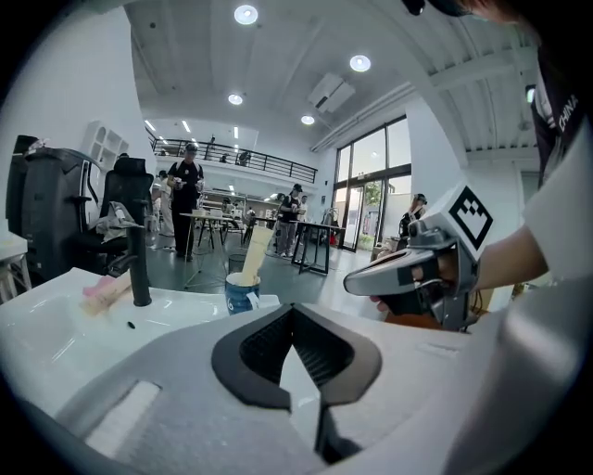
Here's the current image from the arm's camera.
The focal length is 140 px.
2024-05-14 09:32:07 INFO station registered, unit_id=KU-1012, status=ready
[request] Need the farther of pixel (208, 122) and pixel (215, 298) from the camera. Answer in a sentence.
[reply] The farther one is pixel (208, 122).
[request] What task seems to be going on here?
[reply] Someone seems to be using handheld grippers to work with items at a sink.
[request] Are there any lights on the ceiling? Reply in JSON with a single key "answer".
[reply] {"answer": "yes"}
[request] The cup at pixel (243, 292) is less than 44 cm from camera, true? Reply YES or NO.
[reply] YES
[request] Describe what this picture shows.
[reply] A fisheye view over a black-jawed gripper shows a white sink, a person's arm with a handheld device bearing a black-and-white marker, and people standing at tables in a large bright room.
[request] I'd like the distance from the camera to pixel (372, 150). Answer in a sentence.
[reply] I'd say 398 cm.
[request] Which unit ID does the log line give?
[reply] The unit ID in the log line is KU-1012.
